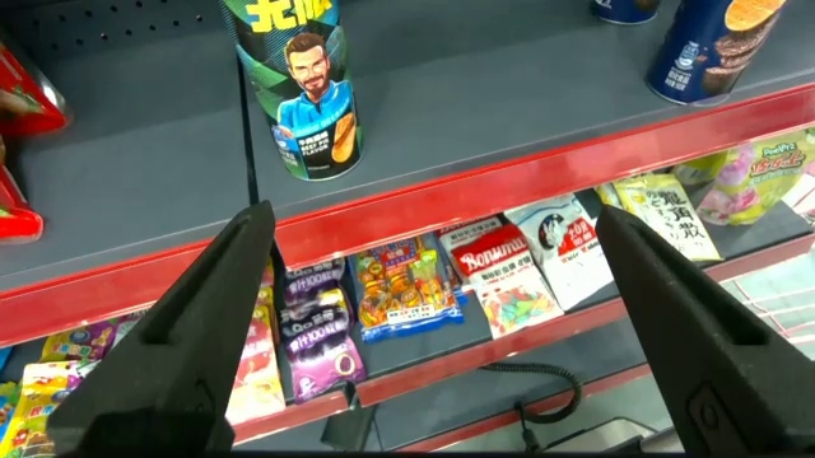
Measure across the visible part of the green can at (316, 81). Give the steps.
Actual size ≈ 6.1 cm
Edges: (253, 94), (351, 74)
Apparent size = √((351 - 253)² + (94 - 74)²) = 100 px
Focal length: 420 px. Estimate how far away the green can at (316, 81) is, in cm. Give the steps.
Depth = focal length × actual size / apparent size = 420 × 6.1 / 100 = 25.6 cm
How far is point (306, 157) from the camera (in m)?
0.290
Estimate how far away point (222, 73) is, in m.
0.402
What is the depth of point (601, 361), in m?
1.008
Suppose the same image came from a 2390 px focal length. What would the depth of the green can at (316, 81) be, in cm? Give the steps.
Depth = focal length × actual size / apparent size = 2390 × 6.1 / 100 = 145.8 cm
